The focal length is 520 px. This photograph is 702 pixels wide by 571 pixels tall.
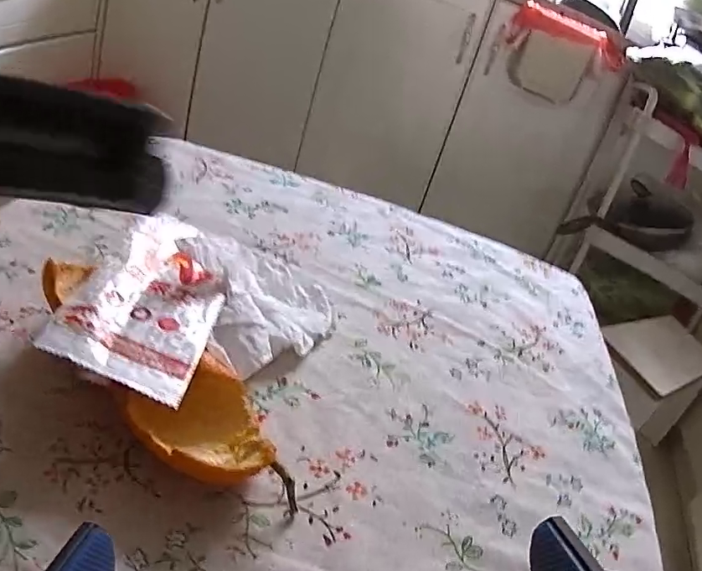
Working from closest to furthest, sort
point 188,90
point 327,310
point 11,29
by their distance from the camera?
point 327,310
point 11,29
point 188,90

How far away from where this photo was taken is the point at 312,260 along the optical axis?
1.264 ft

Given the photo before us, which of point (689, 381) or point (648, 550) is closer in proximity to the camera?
point (648, 550)

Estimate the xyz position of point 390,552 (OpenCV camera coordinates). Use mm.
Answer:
(18, 111, 195)

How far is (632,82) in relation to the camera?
1.022 m

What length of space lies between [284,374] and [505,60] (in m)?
1.153

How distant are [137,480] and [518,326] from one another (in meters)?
0.297

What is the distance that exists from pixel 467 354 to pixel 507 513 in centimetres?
12.6

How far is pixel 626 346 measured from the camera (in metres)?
0.806

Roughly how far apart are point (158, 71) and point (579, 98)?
45.42 inches

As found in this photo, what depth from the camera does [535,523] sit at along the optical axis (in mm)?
227

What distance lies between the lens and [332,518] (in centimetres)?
20.3

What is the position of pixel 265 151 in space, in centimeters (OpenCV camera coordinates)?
(-24.1, -39.3, 144.7)

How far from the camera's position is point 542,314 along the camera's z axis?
41.5 centimetres

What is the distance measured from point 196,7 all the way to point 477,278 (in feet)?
4.166

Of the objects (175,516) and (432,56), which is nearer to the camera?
(175,516)

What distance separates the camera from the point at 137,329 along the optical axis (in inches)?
8.44

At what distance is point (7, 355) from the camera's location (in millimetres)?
225

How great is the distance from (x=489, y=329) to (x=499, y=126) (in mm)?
1007

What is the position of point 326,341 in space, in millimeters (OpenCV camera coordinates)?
(-15, 34, 308)

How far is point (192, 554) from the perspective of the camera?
0.559 ft

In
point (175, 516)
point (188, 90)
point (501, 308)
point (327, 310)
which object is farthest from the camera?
point (188, 90)

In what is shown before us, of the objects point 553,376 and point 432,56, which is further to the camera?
point 432,56
